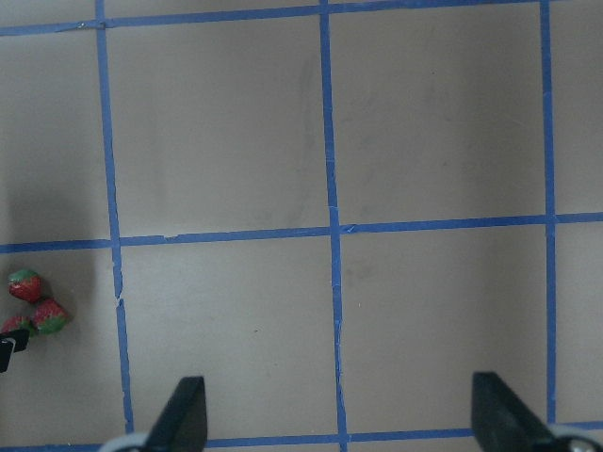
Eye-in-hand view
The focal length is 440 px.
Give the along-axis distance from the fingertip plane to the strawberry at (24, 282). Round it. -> 30cm.
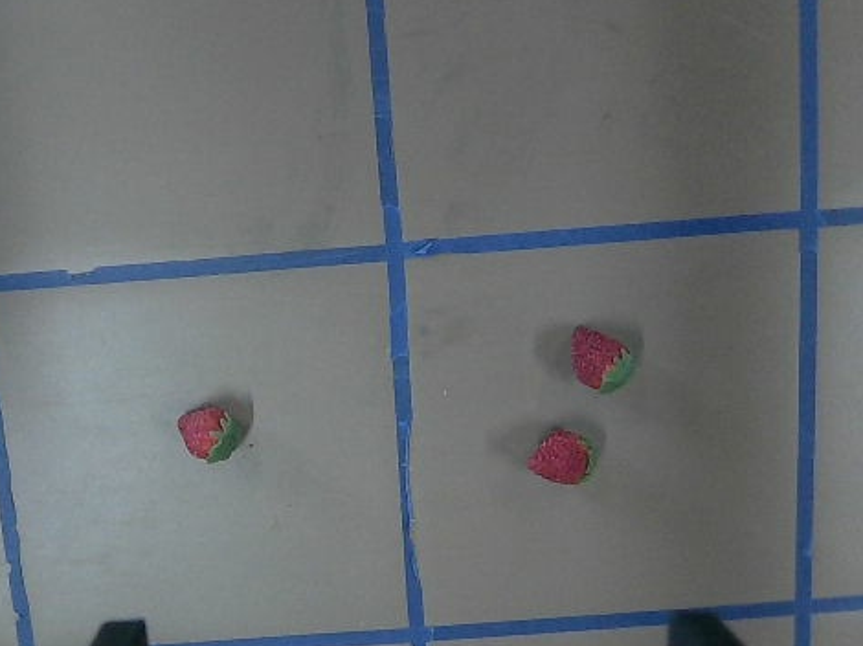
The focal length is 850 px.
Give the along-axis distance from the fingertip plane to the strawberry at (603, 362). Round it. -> 31cm.
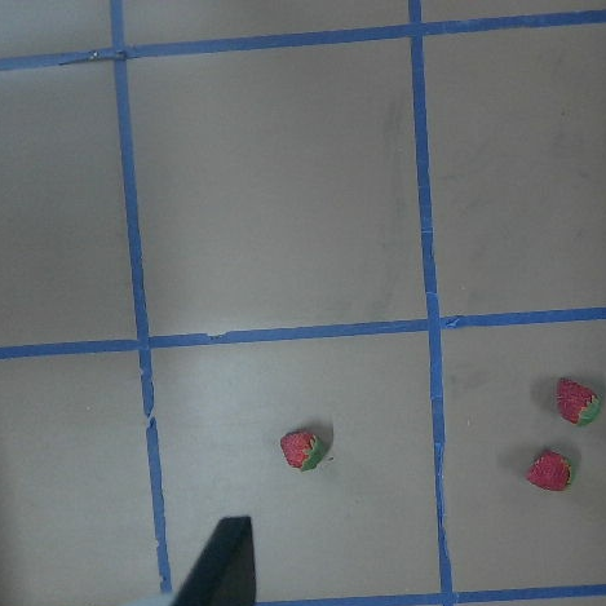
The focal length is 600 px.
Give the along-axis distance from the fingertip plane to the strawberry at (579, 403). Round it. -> 31cm.
